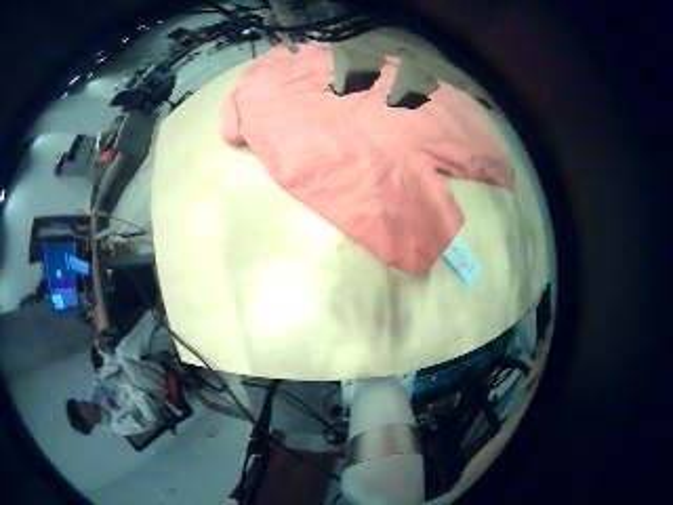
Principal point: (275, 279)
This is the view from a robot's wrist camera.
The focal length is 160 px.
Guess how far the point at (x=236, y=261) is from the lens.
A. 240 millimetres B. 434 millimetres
A
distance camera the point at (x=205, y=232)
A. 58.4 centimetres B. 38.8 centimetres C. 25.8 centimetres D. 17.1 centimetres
C
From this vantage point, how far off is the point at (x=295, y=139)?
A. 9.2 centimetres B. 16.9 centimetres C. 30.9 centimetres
B
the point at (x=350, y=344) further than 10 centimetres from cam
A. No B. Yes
B
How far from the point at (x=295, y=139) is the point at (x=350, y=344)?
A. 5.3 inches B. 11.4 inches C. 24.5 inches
B
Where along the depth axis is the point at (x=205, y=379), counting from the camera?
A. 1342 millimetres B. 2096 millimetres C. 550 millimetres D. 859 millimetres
A
